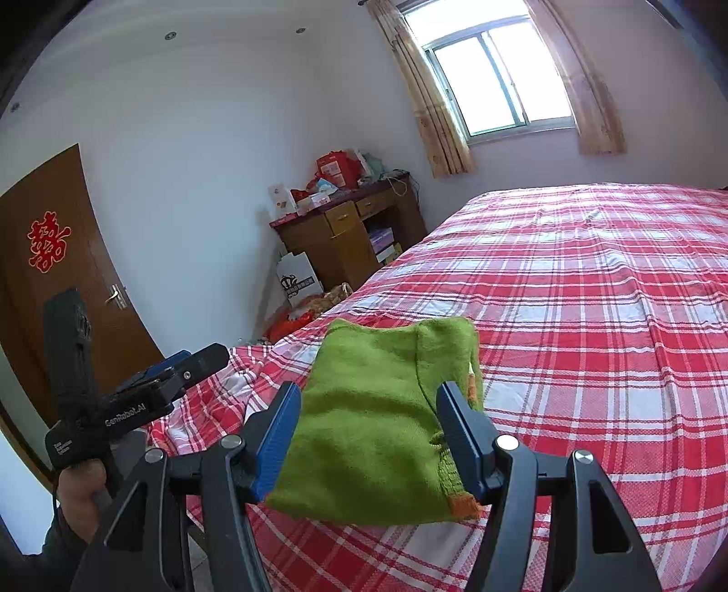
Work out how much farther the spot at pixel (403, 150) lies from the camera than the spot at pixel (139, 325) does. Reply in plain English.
With the spot at pixel (139, 325) set to zero depth, the spot at pixel (403, 150) sits at 0.96 metres.
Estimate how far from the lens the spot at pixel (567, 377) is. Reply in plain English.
The estimated depth of the spot at pixel (567, 377) from the camera is 0.25 metres.
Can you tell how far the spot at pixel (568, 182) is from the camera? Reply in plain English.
The spot at pixel (568, 182) lies at roughly 1.52 metres from the camera.
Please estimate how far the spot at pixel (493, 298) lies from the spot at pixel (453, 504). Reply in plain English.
The segment joining the spot at pixel (493, 298) and the spot at pixel (453, 504) has a length of 0.36 metres.
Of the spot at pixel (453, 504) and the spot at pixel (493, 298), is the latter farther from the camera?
Yes
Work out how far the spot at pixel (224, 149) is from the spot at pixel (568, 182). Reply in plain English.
In the real scene, the spot at pixel (224, 149) and the spot at pixel (568, 182) are separated by 2.60 metres, point to point.
